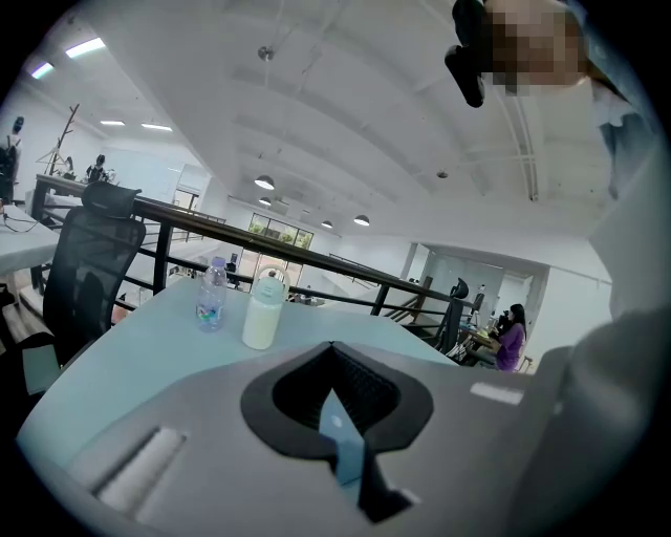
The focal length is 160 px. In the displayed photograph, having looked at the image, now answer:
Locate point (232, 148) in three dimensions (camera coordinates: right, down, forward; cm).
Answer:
(-291.8, -339.0, 364.1)

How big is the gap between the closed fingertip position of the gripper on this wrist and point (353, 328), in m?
0.65

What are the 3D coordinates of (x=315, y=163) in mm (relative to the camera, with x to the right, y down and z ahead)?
(-473, -3003, 4311)

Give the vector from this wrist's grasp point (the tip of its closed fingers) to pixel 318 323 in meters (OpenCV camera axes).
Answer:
(-0.061, 0.202, 0.525)

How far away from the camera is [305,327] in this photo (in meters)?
0.56

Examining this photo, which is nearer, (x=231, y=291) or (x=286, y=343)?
(x=286, y=343)

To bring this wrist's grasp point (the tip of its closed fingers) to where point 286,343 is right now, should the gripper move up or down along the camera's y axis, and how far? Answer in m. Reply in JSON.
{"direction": "down", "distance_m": 0.185}

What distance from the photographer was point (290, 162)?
4428 millimetres

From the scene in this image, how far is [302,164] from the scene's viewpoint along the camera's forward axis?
14.635 ft

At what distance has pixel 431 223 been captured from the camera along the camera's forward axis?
13.187ft

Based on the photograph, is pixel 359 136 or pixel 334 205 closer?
pixel 359 136

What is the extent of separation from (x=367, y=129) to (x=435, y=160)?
1.66 metres

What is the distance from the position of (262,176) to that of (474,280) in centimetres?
628.8

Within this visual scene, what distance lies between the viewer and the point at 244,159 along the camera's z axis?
451.5cm

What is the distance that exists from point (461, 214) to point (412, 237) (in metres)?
1.56

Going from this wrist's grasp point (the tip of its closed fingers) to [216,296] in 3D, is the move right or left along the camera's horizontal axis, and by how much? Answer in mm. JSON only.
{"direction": "left", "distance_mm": 283}

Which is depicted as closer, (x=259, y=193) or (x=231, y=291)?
(x=231, y=291)

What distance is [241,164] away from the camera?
476.9 cm

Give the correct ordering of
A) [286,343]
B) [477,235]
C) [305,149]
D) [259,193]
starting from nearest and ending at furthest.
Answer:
[286,343]
[477,235]
[305,149]
[259,193]

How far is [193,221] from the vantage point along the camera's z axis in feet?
1.89

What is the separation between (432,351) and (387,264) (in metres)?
4.65

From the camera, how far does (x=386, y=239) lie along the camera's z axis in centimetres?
535.9

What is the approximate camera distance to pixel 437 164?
2859mm

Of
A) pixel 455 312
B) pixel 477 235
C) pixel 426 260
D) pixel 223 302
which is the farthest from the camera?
pixel 426 260

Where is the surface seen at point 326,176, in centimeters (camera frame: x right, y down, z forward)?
(-13.9, -284.8, 487.5)

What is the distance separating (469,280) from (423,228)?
2.06 m

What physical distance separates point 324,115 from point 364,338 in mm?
3950
